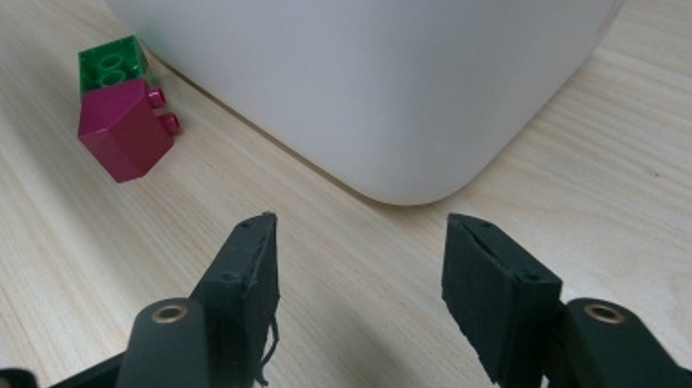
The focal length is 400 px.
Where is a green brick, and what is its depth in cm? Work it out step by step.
Location: (113, 62)
Edge pixels: (80, 70), (144, 57)
Span in the image = sqrt((144 - 80)**2 + (70 - 57)**2) = 65 px
Actual span ~ 3.5 cm
Depth = focal length * actual span / span in the image = 400 * 3.5 / 65 = 21.5 cm
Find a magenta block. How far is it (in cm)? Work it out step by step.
Location: (126, 133)
Edge pixels: (92, 154), (161, 95)
Span in the image = sqrt((161 - 92)**2 + (154 - 95)**2) = 91 px
Actual span ~ 4.0 cm
Depth = focal length * actual span / span in the image = 400 * 4.0 / 91 = 17.6 cm
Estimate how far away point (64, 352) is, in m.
0.146
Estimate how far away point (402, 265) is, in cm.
15.1
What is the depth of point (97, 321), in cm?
15.2
